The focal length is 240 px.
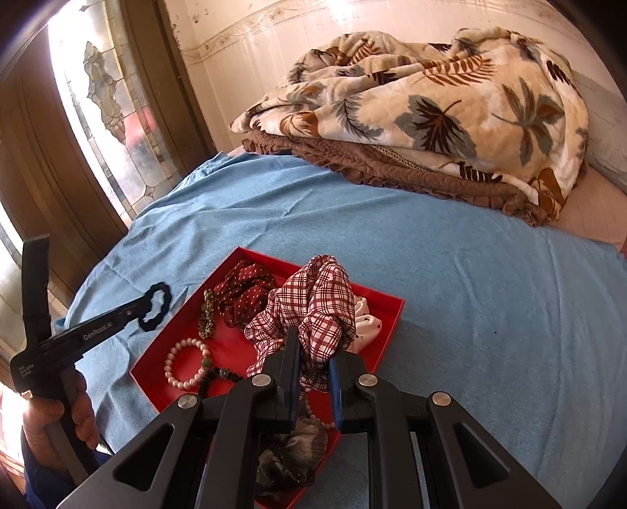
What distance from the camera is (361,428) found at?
2.54 inches

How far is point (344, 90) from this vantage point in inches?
15.65

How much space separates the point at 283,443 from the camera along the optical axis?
147 mm

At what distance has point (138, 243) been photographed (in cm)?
47.3

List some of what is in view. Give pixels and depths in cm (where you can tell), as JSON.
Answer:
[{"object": "pearl bracelet", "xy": [183, 364]}, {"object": "dark red dotted scrunchie", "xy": [246, 289], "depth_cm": 29.0}, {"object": "brown scrunchie", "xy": [290, 450], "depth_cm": 14.2}, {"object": "blue sheet", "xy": [470, 294], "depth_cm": 25.0}, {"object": "red tray", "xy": [392, 325]}, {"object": "stained-glass door", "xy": [109, 98]}]

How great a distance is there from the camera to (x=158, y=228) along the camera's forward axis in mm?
510

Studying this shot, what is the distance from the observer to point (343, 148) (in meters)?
0.46

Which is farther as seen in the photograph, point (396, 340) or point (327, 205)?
point (327, 205)

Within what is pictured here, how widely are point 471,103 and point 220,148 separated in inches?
45.67

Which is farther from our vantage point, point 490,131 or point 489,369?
point 490,131

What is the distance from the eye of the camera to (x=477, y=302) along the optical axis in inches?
9.42

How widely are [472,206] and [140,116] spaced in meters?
1.20

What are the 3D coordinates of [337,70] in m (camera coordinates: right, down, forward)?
(0.077, -0.539, 0.477)

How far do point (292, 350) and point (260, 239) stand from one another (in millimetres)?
320

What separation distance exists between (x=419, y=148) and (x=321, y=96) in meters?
0.26

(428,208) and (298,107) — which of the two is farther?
(298,107)

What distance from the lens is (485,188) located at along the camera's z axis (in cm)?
32.8

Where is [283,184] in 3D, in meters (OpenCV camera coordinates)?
(-0.057, -0.189, 0.503)
